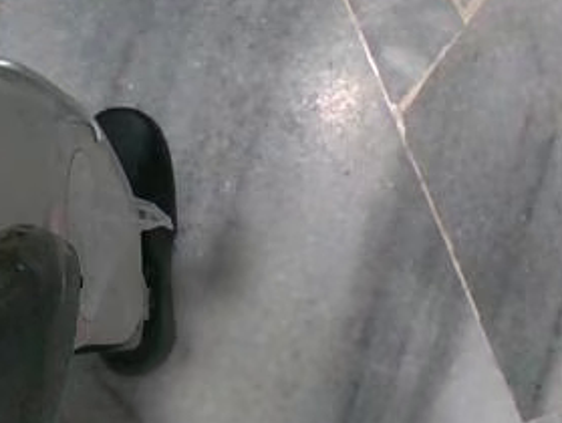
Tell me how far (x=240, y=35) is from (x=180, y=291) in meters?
0.195

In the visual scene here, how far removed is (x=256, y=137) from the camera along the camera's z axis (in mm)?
605

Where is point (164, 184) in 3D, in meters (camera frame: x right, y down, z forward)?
(-0.087, -0.020, 0.598)

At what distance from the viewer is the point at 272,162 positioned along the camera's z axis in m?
0.607

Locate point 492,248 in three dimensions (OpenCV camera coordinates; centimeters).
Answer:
(15.8, 2.8, 61.6)

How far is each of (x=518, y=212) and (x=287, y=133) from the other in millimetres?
183

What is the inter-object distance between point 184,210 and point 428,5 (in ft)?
0.771

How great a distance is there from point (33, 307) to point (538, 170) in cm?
57.2

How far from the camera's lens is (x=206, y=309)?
0.612 metres

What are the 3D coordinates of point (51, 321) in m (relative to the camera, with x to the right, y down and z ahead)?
(-0.026, 0.012, 0.091)

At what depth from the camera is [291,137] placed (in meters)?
0.606

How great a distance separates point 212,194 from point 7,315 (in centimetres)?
53.1

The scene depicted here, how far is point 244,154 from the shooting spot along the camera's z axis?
605 mm

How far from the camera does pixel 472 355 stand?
2.037ft

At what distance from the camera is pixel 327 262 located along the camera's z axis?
61.3cm

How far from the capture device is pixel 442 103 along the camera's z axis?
0.607 meters

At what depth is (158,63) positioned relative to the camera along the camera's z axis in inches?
23.58

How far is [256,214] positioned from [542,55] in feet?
0.795
